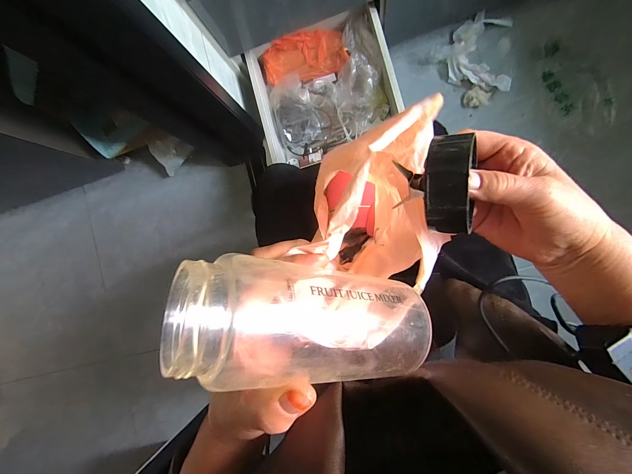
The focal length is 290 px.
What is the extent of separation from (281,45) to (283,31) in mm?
54

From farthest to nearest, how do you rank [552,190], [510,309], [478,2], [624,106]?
1. [478,2]
2. [624,106]
3. [510,309]
4. [552,190]

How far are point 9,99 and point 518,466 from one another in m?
1.182

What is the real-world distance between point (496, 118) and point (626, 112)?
33.8 cm

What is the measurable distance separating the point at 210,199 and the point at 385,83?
73.4cm

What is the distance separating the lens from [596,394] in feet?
0.475

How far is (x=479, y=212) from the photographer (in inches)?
10.37

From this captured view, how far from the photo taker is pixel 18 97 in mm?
772

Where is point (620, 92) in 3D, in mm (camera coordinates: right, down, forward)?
(882, -420, 843)

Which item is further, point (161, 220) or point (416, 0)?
point (161, 220)

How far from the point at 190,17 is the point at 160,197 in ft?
2.304

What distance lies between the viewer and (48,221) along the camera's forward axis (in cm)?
124.9

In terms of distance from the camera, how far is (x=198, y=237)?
1131 mm

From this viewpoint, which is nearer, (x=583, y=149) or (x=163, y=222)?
(x=583, y=149)

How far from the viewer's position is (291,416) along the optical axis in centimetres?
14.4

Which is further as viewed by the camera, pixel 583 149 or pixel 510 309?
pixel 583 149

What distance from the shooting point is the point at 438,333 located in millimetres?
309

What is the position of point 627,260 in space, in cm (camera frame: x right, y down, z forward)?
(22.8, 1.7, 21.4)

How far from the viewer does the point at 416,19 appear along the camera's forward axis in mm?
987

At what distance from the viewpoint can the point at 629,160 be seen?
88.3 centimetres

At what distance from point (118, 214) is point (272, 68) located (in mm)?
865

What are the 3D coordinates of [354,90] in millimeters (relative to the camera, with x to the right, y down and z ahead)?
(110, -417, 827)

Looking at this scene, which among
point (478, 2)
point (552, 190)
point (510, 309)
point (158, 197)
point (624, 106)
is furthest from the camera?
point (158, 197)
